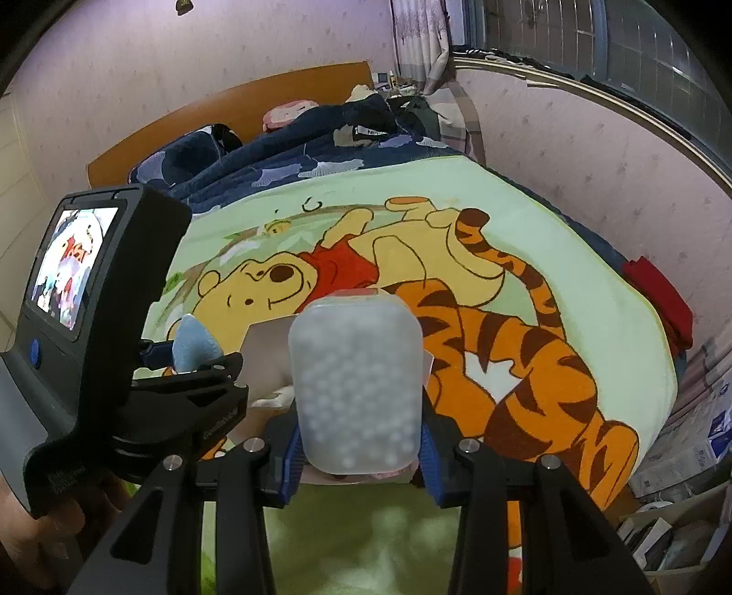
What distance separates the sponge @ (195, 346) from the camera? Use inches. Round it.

7 inches

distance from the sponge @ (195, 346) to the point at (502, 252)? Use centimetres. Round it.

61 centimetres

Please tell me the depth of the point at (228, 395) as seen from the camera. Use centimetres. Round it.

12 centimetres

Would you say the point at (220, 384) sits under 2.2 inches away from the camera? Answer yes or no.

No

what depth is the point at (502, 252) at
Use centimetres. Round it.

57 centimetres

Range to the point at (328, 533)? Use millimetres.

275 millimetres

